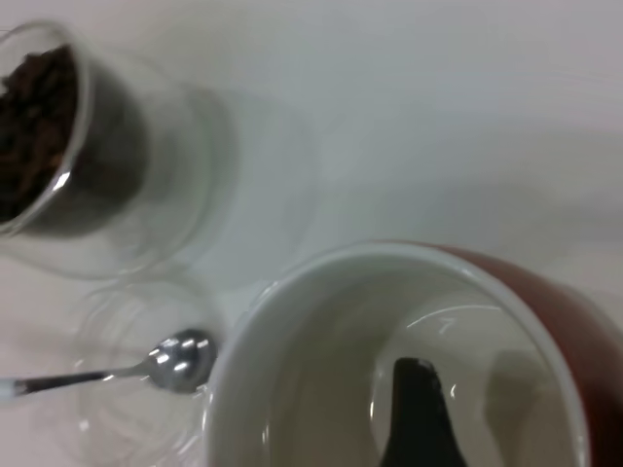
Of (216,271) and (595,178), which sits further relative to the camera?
(216,271)

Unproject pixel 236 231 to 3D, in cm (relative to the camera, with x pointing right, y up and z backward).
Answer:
(-2.8, 0.3, -23.6)

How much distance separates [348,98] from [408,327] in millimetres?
87

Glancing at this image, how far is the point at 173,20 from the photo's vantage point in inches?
10.73

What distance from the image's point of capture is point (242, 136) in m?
0.240

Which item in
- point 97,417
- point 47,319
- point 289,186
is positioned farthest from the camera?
point 47,319

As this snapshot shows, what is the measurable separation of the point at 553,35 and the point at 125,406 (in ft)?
0.693

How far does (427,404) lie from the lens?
0.338 ft

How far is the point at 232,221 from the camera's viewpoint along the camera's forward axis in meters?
0.238

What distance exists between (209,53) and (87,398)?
16.0 cm

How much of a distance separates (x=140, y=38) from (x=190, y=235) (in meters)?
0.103

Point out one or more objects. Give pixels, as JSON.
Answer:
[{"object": "wall", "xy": [292, 370]}]

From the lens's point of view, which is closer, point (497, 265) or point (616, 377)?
point (616, 377)

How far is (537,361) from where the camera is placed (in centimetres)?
16.1

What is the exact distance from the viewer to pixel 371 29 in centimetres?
21.4

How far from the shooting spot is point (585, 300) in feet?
0.518

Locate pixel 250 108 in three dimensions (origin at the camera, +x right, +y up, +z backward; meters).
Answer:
(-0.022, 0.053, -0.240)

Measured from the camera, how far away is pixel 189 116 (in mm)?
258
